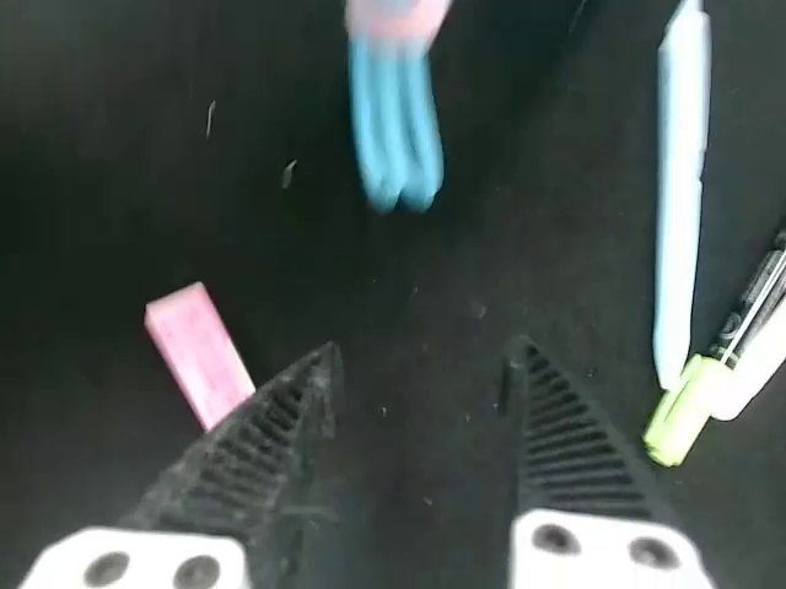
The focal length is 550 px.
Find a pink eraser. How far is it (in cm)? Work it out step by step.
Pixel: (198, 368)
Edge pixels: (170, 371), (231, 340)
Span in pixels = sqrt((231 - 170)^2 + (371 - 340)^2) = 68 px
True span ≈ 1.9 cm
Depth = focal length * true span / span in pixels = 550 * 1.9 / 68 = 15.4 cm
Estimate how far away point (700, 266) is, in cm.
21.4
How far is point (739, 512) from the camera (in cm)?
21.6
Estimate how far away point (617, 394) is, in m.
0.203
